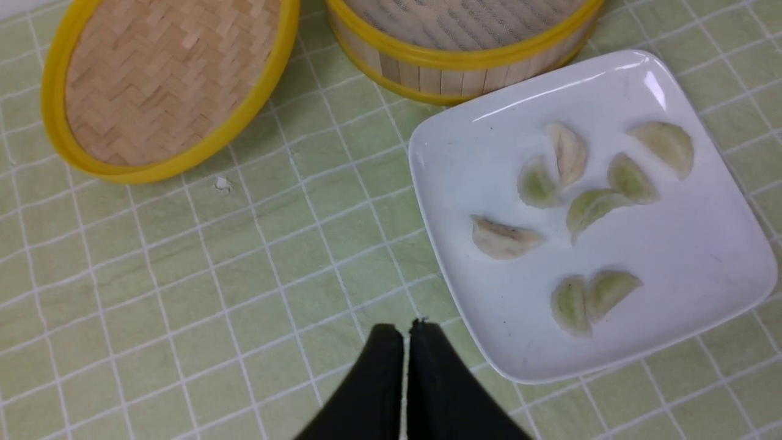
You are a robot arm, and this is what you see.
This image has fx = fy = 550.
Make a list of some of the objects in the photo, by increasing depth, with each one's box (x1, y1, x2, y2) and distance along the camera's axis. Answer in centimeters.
1. dumpling: [472, 216, 544, 260], 42.2 cm
2. dumpling: [550, 275, 592, 337], 42.2 cm
3. dumpling: [585, 270, 643, 321], 42.4 cm
4. bamboo steamer basket: [326, 0, 604, 105], 42.5 cm
5. dumpling: [566, 189, 632, 244], 42.6 cm
6. white square plate: [409, 51, 777, 383], 42.9 cm
7. dumpling: [626, 122, 694, 181], 43.8 cm
8. dumpling: [545, 122, 588, 188], 44.0 cm
9. dumpling: [517, 155, 560, 208], 44.4 cm
10. dumpling: [608, 153, 660, 205], 44.9 cm
11. bamboo steamer basket: [41, 0, 299, 184], 50.2 cm

